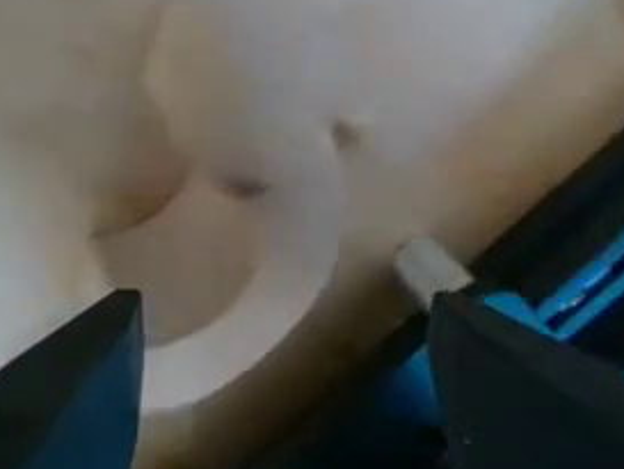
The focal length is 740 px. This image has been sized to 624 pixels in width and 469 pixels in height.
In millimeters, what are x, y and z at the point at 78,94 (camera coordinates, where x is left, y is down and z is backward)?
(37, -22, -112)

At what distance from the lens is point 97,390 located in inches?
2.91

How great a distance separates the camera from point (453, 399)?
0.10m

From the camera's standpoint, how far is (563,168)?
17.3 cm

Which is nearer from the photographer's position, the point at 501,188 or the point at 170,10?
the point at 170,10

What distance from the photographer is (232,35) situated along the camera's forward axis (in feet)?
0.39

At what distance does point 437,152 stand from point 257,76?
0.05 m

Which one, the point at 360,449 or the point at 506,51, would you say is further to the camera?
the point at 360,449

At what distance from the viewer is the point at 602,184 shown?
0.17 meters

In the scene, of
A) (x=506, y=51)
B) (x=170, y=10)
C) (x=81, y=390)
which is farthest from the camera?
(x=506, y=51)

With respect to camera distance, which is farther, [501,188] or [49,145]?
[501,188]

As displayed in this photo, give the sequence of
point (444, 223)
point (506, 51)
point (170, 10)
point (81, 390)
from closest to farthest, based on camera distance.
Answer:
point (81, 390)
point (170, 10)
point (506, 51)
point (444, 223)

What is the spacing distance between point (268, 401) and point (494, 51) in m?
0.09

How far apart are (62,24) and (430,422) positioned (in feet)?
0.38

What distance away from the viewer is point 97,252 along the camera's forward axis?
13.0cm

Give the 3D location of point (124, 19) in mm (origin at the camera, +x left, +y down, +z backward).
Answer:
(28, -32, -108)

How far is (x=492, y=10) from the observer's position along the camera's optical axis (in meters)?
0.14

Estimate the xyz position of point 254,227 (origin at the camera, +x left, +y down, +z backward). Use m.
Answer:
(0.011, -0.001, -0.138)

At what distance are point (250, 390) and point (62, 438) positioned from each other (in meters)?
0.11

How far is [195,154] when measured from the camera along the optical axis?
12.8 cm

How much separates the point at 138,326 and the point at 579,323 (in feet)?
0.36

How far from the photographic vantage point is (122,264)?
0.13m
